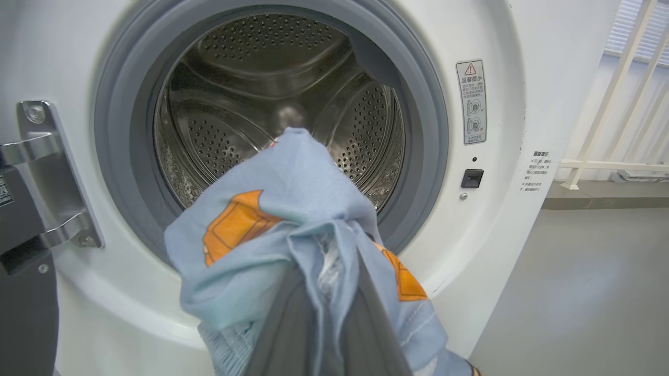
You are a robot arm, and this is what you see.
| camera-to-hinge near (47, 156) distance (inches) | 8 |
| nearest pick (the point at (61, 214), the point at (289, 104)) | point at (61, 214) |
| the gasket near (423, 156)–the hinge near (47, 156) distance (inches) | 13 |
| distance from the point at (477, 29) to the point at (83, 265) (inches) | 17 |
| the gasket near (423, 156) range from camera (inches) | 11 |
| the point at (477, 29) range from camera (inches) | 9 |
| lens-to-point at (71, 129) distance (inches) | 8 |
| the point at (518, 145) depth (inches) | 10 |
